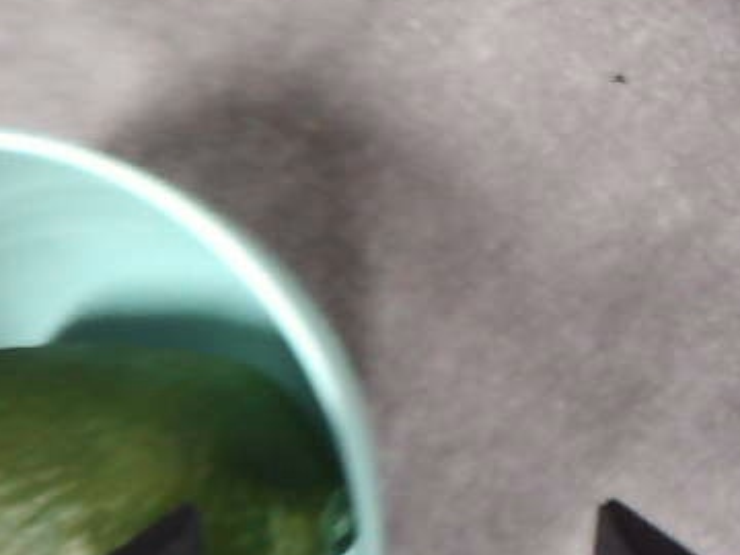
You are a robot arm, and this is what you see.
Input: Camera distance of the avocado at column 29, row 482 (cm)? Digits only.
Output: 13.9
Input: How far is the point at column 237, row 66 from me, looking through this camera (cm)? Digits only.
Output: 18.1
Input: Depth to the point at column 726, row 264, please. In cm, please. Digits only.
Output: 16.4
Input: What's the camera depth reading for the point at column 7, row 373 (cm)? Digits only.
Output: 15.4
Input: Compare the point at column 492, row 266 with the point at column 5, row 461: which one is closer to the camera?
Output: point at column 5, row 461
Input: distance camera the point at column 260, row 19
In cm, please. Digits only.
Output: 17.9
